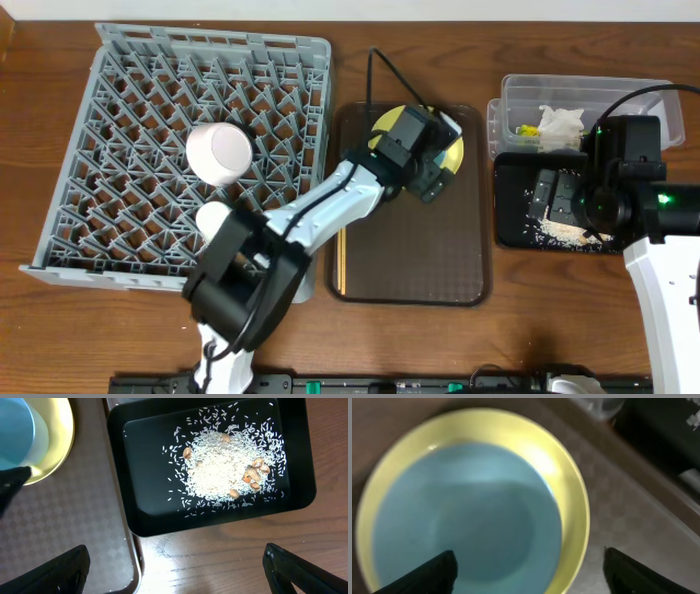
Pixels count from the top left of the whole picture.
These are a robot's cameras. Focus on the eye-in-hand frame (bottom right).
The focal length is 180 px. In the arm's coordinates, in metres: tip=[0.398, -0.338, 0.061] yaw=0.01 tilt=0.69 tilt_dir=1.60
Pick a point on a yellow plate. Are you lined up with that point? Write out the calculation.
Yellow plate: at (572, 474)
Spot straight below the gripper: (527, 550)
Offset right in the image ≈ 0.039 m
Offset up in the image ≈ 0.065 m
Image right, in the arm's axes = (cos(yaw), sin(yaw)) = (cos(0.01), sin(0.01)) = (1.000, 0.010)
Image up, in the arm's axes = (-sin(yaw), cos(yaw)) = (-0.010, 1.000)
Move = offset right × image right + offset up × image up = 0.039 × (1.000, 0.010) + 0.065 × (-0.010, 1.000) = (0.038, 0.065) m
Goal = tip + move = (0.398, -0.338) + (0.038, 0.065) = (0.436, -0.273) m
Distance to move = √(0.038² + 0.065²) = 0.075 m
Lined up (within 0.02 m)? 0.075 ≥ 0.02, so no
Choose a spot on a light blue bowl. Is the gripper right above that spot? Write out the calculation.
Light blue bowl: at (466, 512)
Spot straight below the gripper: (527, 550)
Offset right in the image ≈ -0.057 m
Offset up in the image ≈ 0.034 m
Image right, in the arm's axes = (cos(yaw), sin(yaw)) = (cos(0.01), sin(0.01)) = (1.000, 0.010)
Image up, in the arm's axes = (-sin(yaw), cos(yaw)) = (-0.010, 1.000)
Move = offset right × image right + offset up × image up = -0.057 × (1.000, 0.010) + 0.034 × (-0.010, 1.000) = (-0.057, 0.033) m
Goal = tip + move = (0.398, -0.338) + (-0.057, 0.033) = (0.341, -0.305) m
Distance to move = √((-0.057)² + 0.033²) = 0.066 m
Lined up (within 0.02 m)? 0.066 ≥ 0.02, so no
